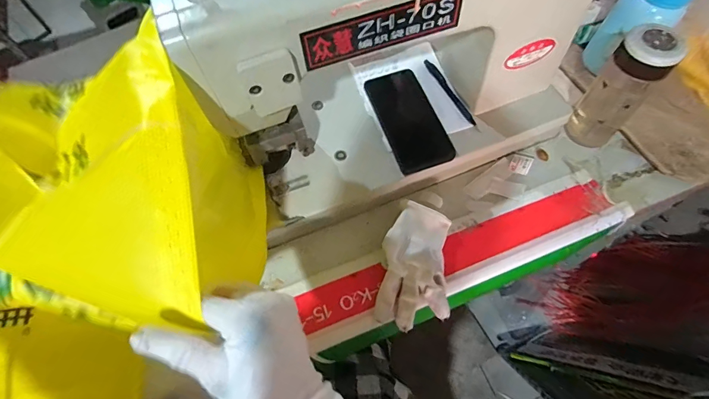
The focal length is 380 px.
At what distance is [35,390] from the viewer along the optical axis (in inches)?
16.58

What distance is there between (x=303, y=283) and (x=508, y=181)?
12.96 inches

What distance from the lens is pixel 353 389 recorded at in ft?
1.740

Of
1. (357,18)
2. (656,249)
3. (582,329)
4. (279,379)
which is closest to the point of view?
(279,379)

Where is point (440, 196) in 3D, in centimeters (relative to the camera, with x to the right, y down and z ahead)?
(12.4, -0.4, 54.7)

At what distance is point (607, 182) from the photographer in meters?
0.547

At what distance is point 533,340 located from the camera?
3.612 feet

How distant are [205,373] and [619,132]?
2.059ft

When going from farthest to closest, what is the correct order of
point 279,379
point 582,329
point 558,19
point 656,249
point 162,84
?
point 582,329 → point 656,249 → point 558,19 → point 162,84 → point 279,379

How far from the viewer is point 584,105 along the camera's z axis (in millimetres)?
537

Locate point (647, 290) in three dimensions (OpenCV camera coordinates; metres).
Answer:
(0.742, 0.230, 0.959)

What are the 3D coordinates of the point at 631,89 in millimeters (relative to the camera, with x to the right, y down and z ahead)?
(351, -139, 479)

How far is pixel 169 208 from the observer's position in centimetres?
27.6

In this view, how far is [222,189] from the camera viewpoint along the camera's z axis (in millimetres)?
461

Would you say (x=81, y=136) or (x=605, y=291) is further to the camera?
(x=605, y=291)

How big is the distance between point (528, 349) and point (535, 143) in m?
0.694

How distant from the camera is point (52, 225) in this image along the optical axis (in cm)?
28.1

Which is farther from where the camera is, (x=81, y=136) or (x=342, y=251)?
(x=342, y=251)

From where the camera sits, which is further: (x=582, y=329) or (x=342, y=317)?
(x=582, y=329)

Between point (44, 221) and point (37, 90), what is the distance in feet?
0.735

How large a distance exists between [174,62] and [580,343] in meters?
1.243

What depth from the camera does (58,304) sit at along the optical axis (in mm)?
346

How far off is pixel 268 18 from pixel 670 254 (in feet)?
3.618
